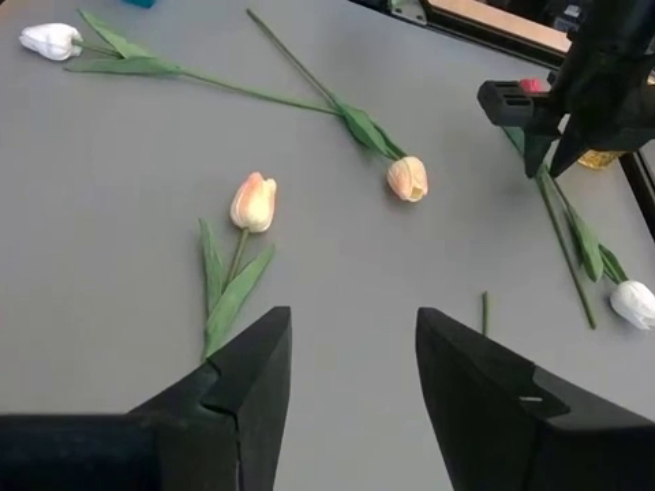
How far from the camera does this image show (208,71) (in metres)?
0.441

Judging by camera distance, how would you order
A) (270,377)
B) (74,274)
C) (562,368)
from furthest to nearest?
1. (562,368)
2. (74,274)
3. (270,377)

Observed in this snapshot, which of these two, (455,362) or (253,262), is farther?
(253,262)

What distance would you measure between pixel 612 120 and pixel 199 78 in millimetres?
373

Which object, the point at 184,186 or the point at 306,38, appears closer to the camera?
the point at 184,186

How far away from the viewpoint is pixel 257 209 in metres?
0.335

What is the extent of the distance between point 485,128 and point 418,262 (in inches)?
9.21

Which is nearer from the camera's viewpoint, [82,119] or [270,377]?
[270,377]

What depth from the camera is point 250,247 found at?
0.340 metres

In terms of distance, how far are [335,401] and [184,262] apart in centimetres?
14.5

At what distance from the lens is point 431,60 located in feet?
1.880

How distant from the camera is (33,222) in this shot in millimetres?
301

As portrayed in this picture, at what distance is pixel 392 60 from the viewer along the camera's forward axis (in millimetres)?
546

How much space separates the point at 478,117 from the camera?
0.530 meters

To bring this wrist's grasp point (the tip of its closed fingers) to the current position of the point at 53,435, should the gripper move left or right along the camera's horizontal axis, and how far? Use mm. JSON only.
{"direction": "left", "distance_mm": 29}

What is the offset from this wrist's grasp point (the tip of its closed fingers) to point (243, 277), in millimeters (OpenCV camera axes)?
(-68, 4, 205)

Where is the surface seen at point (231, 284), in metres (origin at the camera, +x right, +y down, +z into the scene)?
(-0.068, 0.027, 0.309)

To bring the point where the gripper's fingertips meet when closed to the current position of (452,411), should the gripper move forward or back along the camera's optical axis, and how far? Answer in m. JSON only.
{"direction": "back", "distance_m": 0.025}

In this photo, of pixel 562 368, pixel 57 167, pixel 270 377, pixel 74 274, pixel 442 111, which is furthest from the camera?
pixel 442 111

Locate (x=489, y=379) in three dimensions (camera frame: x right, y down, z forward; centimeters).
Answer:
(2.6, 2.2, 7.1)

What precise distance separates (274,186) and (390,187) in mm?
120

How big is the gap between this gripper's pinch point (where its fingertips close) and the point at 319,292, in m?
0.229

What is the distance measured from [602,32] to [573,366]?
0.274m

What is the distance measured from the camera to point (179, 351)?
282mm

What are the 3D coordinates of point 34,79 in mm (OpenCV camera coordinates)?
(-255, -144, 373)

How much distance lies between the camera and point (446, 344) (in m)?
0.086

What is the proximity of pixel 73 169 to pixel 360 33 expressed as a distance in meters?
0.393
